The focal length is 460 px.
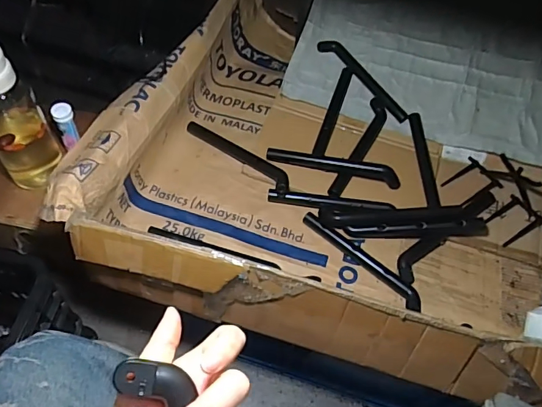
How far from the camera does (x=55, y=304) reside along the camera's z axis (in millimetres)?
693

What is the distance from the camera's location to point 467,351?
0.61 meters

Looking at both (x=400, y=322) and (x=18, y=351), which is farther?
(x=400, y=322)

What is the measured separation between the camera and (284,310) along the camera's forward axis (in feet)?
2.11

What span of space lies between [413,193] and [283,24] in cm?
55.4

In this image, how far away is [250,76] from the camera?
0.98 metres

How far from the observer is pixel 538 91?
87.1 cm

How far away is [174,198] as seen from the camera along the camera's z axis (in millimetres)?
806

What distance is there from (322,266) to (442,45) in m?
0.54

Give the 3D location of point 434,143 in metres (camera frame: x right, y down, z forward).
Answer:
(0.320, -0.118, 0.896)

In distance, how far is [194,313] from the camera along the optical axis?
0.69m

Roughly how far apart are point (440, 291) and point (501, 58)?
0.50 metres

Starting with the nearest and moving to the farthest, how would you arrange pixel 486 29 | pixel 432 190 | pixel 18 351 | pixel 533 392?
pixel 18 351 → pixel 533 392 → pixel 432 190 → pixel 486 29

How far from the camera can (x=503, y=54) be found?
0.92 metres

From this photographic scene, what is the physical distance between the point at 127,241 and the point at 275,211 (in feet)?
0.90

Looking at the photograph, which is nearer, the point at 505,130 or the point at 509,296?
the point at 509,296

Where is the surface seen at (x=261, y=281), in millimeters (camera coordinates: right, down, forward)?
(-13, 105, 616)

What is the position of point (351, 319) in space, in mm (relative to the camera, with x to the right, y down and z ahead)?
(110, 158, 622)

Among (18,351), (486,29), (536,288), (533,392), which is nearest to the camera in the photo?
(18,351)

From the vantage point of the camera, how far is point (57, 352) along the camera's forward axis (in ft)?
1.47

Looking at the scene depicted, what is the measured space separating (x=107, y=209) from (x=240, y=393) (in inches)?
19.74

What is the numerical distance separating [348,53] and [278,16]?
0.28m

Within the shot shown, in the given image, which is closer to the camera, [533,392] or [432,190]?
[533,392]
